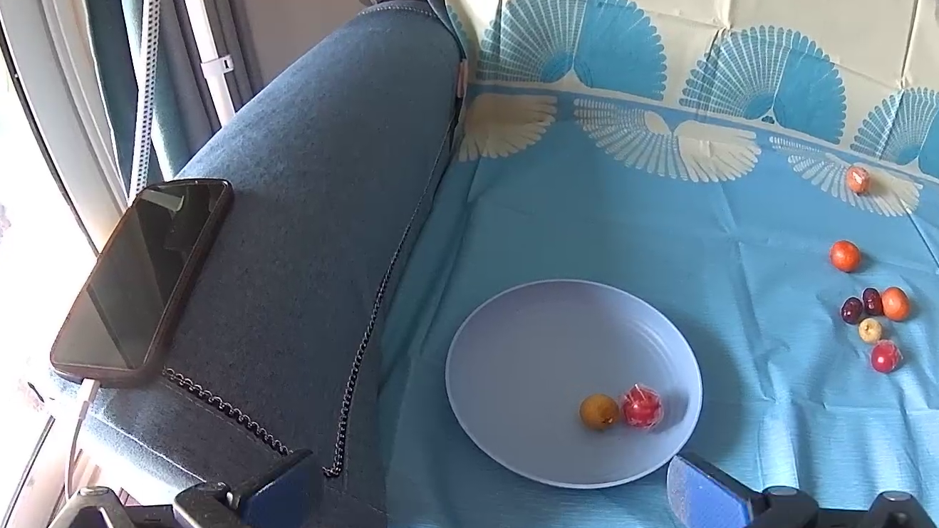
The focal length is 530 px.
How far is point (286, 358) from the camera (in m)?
0.288
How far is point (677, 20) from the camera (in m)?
0.596
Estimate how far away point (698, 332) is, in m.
0.453
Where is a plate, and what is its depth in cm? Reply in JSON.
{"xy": [543, 345], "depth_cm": 42.8}
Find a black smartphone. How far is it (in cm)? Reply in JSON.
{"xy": [112, 338], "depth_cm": 22.4}
